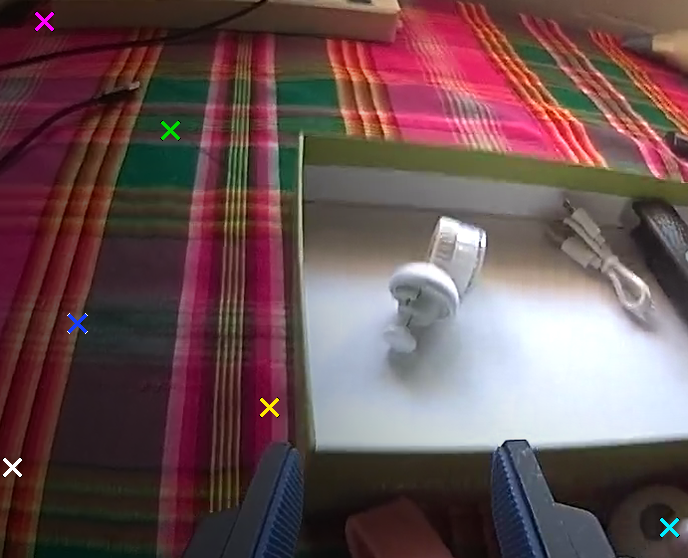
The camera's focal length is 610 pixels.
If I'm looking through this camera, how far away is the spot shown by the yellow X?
19.5 centimetres

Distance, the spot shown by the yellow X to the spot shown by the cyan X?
13.2 centimetres

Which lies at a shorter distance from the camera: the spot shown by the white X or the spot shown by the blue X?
the spot shown by the white X

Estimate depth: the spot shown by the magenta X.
39.9 centimetres

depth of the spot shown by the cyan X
15.4 centimetres

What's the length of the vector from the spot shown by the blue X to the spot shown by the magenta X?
31.5 centimetres

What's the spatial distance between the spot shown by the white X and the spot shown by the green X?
19.2 centimetres

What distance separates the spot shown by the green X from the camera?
30.1 centimetres

